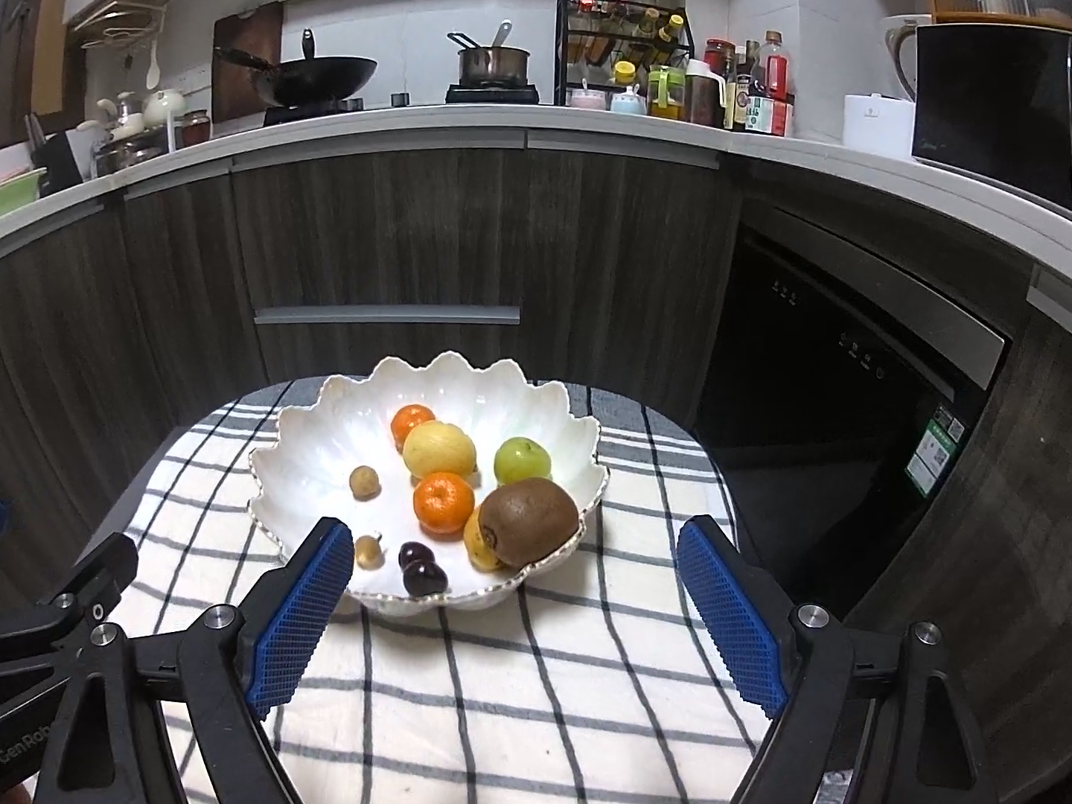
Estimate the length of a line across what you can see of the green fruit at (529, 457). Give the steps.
Physical span: about 4.6 cm
Edge pixels: (494, 463), (550, 454)
Span in pixels = sqrt((550 - 494)^2 + (463 - 454)^2) = 57 px
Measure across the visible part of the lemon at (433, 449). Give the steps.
Physical span: about 6.2 cm
Edge pixels: (401, 451), (474, 447)
Span in pixels = sqrt((474 - 401)^2 + (451 - 447)^2) = 73 px
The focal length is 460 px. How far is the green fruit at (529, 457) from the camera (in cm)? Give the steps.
Depth = focal length * physical span / span in pixels = 460 * 4.6 / 57 = 37.1 cm
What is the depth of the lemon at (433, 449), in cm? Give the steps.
Depth = focal length * physical span / span in pixels = 460 * 6.2 / 73 = 39.1 cm
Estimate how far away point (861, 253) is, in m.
0.41
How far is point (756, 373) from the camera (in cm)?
70.8
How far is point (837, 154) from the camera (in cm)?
39.1
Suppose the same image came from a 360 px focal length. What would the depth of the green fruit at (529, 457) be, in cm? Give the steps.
Depth = focal length * physical span / span in pixels = 360 * 4.6 / 57 = 29.1 cm
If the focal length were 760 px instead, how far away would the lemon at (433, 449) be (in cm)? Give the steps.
Depth = focal length * physical span / span in pixels = 760 * 6.2 / 73 = 64.5 cm
